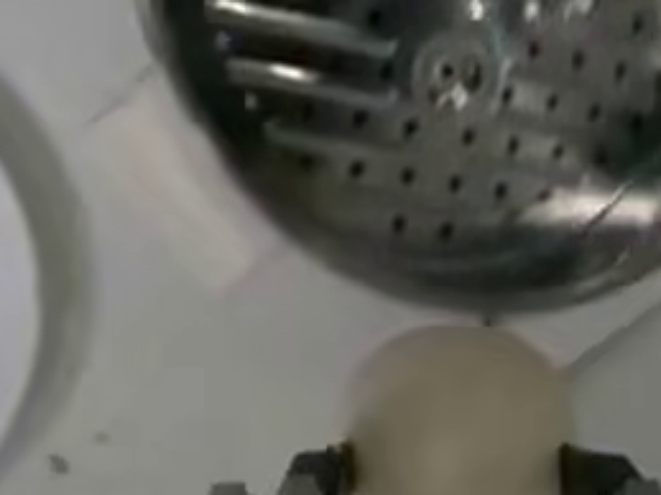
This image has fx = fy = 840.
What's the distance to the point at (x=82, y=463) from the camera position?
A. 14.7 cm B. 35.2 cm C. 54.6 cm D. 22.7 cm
C.
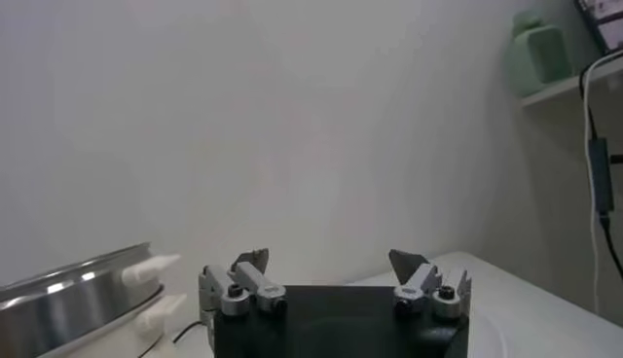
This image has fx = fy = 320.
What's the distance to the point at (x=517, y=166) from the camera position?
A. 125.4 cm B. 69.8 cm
B.
